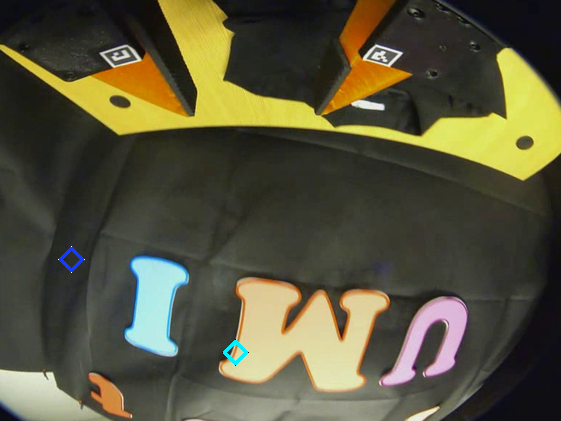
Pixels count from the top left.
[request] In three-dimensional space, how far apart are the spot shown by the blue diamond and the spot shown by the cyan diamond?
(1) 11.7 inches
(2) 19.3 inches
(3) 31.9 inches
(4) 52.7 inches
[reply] 2
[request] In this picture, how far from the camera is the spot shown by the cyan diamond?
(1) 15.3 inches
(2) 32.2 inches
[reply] 1
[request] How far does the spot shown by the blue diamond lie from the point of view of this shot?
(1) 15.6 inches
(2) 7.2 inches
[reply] 1
